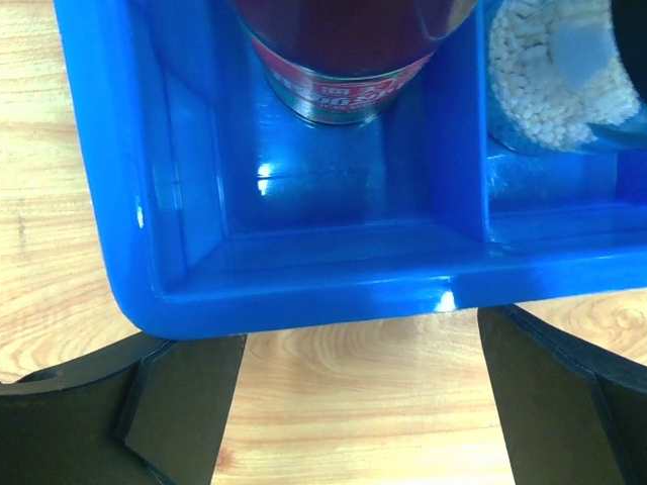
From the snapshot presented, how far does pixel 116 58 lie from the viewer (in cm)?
8.9

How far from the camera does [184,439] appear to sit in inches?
4.04

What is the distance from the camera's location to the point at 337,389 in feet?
0.634

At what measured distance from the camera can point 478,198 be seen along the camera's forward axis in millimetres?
121

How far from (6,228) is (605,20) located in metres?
0.206

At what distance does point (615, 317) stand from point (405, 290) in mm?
153

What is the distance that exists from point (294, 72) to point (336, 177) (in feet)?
0.248

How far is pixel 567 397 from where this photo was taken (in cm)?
7.8

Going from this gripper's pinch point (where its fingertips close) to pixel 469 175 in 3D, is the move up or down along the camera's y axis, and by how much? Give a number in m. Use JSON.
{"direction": "up", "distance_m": 0.040}

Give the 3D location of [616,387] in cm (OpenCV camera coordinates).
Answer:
(4.7, 2.3, 6.6)

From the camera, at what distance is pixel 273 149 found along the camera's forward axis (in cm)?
17.3

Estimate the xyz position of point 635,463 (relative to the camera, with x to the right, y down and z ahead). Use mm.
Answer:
(45, 32, 57)

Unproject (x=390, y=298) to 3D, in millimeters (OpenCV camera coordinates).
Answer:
(16, 13, 99)

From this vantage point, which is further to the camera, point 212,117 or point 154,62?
point 212,117

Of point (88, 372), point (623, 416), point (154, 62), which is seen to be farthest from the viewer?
point (154, 62)

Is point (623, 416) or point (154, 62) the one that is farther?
point (154, 62)

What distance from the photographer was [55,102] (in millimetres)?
170

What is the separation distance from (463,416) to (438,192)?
0.109 meters

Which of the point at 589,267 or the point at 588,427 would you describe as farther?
the point at 589,267

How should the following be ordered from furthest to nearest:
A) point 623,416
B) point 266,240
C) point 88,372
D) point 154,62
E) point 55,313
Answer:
1. point 55,313
2. point 266,240
3. point 154,62
4. point 88,372
5. point 623,416

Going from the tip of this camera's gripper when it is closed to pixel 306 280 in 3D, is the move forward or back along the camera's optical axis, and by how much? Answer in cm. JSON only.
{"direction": "back", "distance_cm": 4.9}

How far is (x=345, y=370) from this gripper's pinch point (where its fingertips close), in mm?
57

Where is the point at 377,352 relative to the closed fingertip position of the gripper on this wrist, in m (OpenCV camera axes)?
(0.011, 0.028, 0.042)

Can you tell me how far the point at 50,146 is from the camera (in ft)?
0.567

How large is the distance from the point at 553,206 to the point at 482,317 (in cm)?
7.0

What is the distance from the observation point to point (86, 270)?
0.181 metres
